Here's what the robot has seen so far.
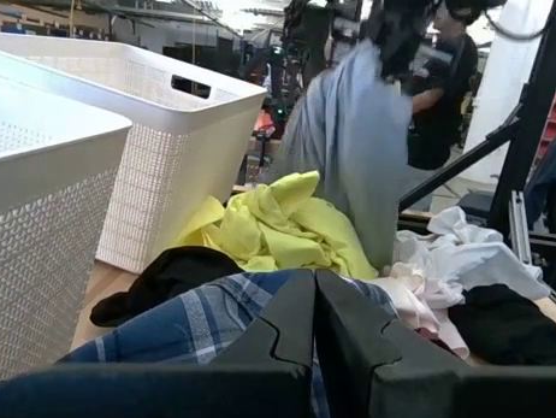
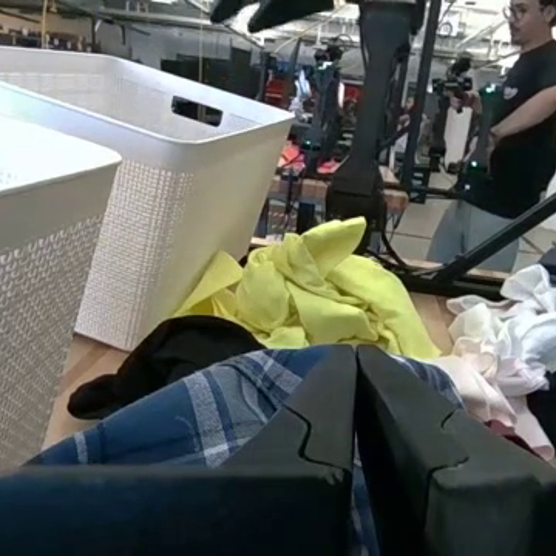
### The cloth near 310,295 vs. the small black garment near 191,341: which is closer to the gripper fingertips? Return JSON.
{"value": "small black garment"}

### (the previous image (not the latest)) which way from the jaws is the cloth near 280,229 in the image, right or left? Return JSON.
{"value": "left"}

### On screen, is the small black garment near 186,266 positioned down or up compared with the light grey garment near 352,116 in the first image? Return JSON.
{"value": "down"}

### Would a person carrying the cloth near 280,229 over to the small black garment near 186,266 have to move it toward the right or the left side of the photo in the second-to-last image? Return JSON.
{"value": "left"}

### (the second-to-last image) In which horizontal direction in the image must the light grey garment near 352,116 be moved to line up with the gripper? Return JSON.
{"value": "left"}

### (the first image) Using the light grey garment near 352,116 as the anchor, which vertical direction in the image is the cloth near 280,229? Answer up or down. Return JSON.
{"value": "down"}

